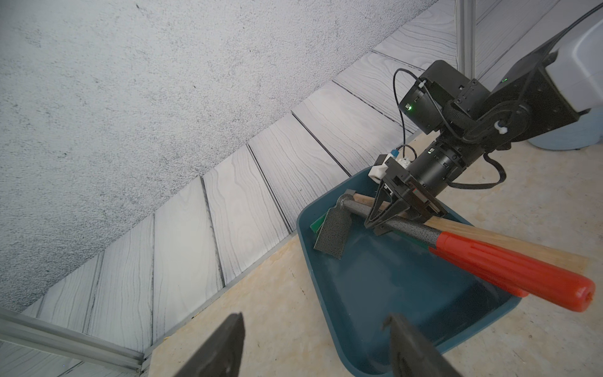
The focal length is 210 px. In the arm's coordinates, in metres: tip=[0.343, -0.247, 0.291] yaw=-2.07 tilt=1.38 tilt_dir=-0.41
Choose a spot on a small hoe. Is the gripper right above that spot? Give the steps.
Small hoe: at (404, 226)
Going straight down, the gripper lands: below the picture
Offset right in the picture ~ 0.076 m
Offset up in the picture ~ 0.168 m
Picture right, in the arm's axes = (cos(yaw), sin(yaw)) = (cos(-2.07), sin(-2.07)) = (-0.479, -0.878)
Picture up, in the arm's axes = (-sin(yaw), cos(yaw)) = (0.878, -0.479)
Move = offset right * picture right + offset up * picture up = 0.076 * (-0.479, -0.878) + 0.168 * (0.878, -0.479) = (0.111, -0.147) m
Goal = tip + move = (0.343, -0.247) + (0.111, -0.147) = (0.454, -0.394) m
Length of the move = sqrt(0.111**2 + (-0.147)**2) = 0.184 m
Lined up (within 0.02 m)? 0.184 >= 0.02, so no
